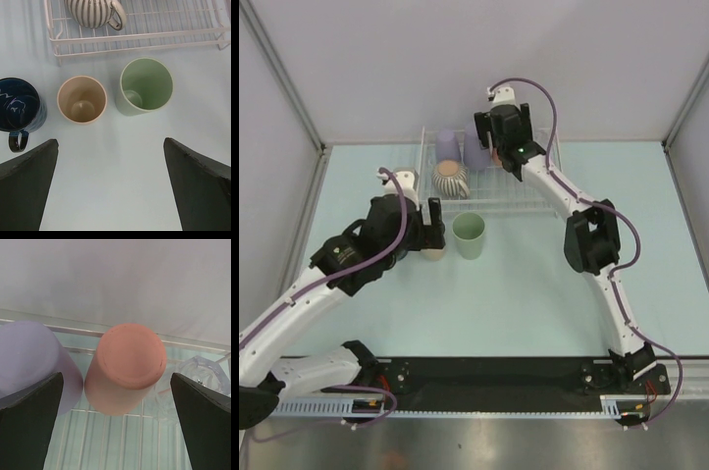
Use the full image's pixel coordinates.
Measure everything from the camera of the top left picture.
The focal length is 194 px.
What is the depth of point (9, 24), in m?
0.408
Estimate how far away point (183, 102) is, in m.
0.436
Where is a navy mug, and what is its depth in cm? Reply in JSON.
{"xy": [12, 105], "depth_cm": 37.6}
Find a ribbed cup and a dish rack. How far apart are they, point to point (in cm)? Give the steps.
Ribbed cup: pixel (91, 11), depth: about 33.1 cm
Dish rack: pixel (175, 20), depth: about 46.5 cm
Offset in the image plane: about 19.7 cm
Depth offset = 46.5 - 33.1 = 13.4 cm
Distance = sqrt(offset in the image plane^2 + depth offset^2) = sqrt(19.7^2 + 13.4^2) = 23.8 cm
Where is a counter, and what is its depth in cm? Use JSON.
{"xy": [116, 208], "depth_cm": 38.3}
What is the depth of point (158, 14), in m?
0.461
